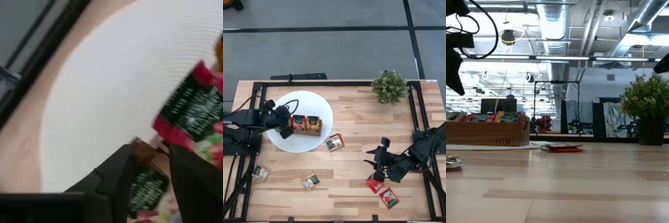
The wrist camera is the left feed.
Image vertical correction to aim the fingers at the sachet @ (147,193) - Down.
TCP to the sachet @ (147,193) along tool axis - 3 centimeters.
